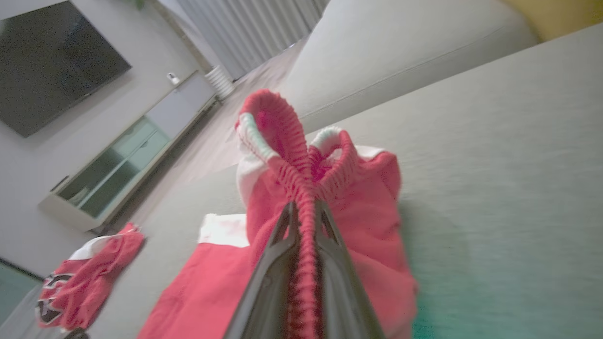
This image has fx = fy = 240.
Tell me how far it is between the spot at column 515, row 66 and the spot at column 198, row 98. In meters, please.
~3.059 m

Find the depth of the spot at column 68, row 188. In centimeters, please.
~171.8 cm

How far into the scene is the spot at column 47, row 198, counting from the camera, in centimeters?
~157.9 cm

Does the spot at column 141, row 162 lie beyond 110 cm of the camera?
yes

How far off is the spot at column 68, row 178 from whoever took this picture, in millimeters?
~1662 mm

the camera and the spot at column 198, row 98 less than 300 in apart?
yes

